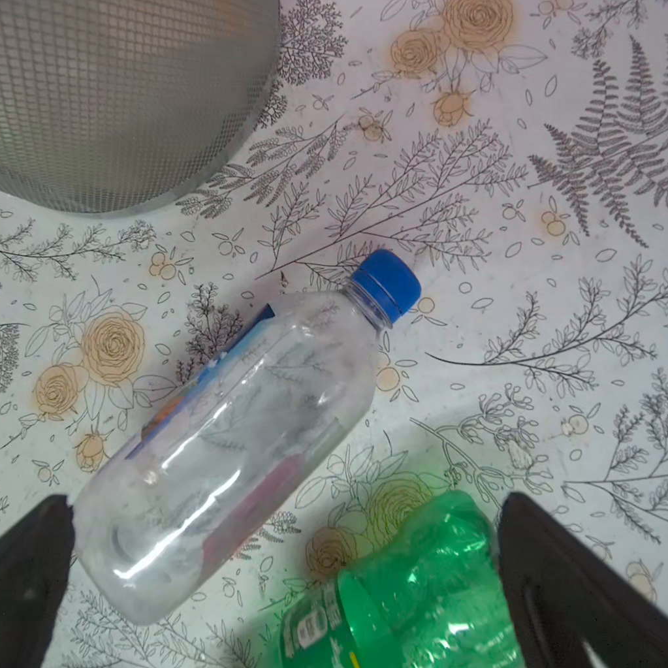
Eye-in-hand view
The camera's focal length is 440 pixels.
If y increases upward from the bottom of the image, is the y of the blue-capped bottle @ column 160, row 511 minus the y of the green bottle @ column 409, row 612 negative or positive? Positive
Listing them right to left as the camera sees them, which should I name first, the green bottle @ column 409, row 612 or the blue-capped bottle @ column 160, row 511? The green bottle
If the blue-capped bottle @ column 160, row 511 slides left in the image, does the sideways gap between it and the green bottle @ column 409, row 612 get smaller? No
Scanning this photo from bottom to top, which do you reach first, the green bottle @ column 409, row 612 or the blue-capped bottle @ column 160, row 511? The green bottle
